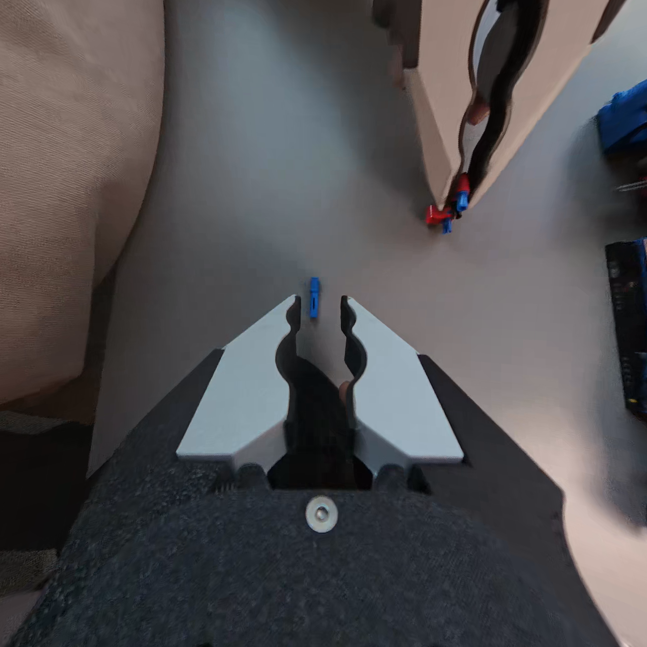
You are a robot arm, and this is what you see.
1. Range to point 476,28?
Around 9.6 centimeters.
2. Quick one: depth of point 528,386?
It's about 16.1 centimeters away.
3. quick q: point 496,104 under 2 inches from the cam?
no
